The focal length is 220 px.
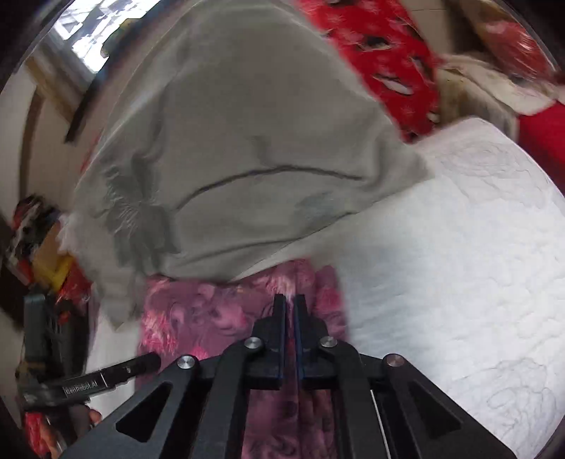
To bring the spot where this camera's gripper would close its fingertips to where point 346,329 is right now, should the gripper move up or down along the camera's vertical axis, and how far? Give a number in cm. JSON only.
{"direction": "down", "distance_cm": 2.7}

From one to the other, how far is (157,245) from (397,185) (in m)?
0.27

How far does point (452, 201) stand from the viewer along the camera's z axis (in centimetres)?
14.0

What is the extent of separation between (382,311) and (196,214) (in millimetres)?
184

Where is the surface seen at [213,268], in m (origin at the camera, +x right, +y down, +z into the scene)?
(-0.080, 0.034, 0.231)

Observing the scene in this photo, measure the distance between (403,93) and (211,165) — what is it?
262mm

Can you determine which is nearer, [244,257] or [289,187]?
[289,187]

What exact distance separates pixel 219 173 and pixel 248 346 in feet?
0.49

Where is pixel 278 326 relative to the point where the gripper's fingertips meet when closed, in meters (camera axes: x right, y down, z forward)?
(-0.004, 0.004, -0.034)

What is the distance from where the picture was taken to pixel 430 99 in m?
0.21

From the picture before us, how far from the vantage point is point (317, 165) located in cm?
17.0

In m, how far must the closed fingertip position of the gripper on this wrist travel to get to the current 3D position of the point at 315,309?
0.03

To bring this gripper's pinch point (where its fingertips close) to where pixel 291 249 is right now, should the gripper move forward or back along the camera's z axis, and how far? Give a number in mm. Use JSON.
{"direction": "forward", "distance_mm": 80}

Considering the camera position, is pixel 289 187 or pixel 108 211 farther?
pixel 108 211

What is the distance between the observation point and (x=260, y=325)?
3.85 inches

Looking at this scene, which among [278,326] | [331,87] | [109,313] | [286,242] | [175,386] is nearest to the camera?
[175,386]

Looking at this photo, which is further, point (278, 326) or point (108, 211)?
point (108, 211)

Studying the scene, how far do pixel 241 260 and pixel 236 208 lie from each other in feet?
0.19

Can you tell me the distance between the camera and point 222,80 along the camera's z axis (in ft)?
0.45

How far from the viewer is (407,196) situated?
170 mm

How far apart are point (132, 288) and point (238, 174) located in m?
0.28

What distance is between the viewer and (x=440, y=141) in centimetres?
18.2

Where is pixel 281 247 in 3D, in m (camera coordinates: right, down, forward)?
(-0.004, 0.009, 0.217)

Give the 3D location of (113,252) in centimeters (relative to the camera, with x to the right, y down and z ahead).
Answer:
(-27.1, 2.3, 26.1)

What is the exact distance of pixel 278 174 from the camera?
174 mm

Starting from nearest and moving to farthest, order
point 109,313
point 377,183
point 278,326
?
point 278,326
point 377,183
point 109,313

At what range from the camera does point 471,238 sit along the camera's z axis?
0.379 feet
